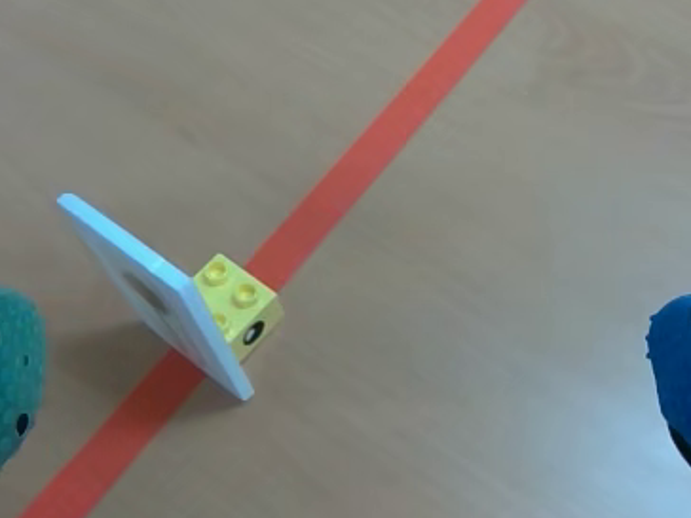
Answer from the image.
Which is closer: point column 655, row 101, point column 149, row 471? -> point column 149, row 471
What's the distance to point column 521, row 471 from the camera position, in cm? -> 27.2 cm
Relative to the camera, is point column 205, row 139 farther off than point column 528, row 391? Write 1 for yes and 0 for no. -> 1
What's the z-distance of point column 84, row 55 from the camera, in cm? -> 39.5 cm
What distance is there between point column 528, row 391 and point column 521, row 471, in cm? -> 3.2 cm
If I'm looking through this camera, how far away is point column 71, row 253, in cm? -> 33.8 cm
